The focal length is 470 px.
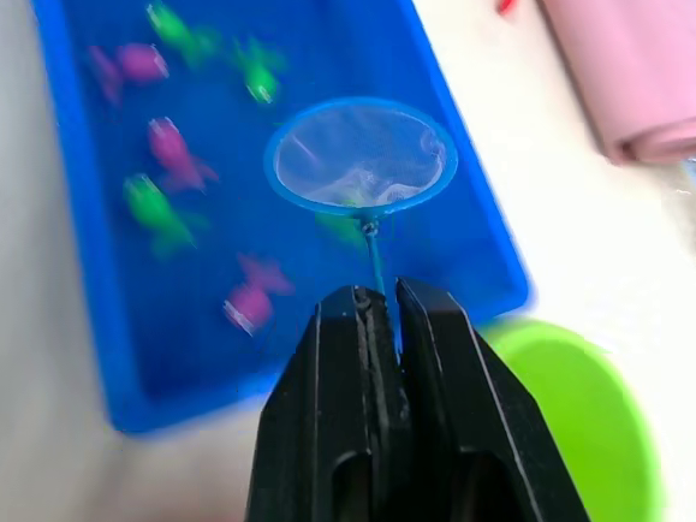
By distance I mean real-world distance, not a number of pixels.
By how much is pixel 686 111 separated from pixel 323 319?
420 mm

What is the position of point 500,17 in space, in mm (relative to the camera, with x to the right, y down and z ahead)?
(139, -222, 421)

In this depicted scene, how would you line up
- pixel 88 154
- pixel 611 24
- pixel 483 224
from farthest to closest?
pixel 611 24 → pixel 483 224 → pixel 88 154

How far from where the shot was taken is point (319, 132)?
20.2 cm

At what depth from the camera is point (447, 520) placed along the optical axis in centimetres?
6.1

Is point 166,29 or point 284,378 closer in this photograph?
point 284,378

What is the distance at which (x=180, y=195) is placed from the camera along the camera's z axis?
22.4cm

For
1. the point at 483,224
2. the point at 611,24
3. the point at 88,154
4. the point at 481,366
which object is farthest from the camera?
the point at 611,24

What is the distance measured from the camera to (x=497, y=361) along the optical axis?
68mm

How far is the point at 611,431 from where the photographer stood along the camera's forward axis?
214 mm

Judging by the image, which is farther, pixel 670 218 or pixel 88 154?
pixel 670 218

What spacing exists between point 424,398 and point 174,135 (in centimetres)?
20.9

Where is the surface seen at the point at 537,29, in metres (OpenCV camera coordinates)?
(0.182, -0.222, 0.441)

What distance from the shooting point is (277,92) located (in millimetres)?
271

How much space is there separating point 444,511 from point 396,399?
0.050 ft

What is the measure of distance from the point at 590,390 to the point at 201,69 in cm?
25.7

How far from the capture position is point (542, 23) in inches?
17.54

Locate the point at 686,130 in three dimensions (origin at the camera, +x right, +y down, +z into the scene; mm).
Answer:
(276, -106, 373)

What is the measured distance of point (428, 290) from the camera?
3.31 inches

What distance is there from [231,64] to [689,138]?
0.37 m

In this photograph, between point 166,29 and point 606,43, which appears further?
point 606,43

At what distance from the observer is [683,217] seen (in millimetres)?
448

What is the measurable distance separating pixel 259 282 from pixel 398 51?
155 millimetres
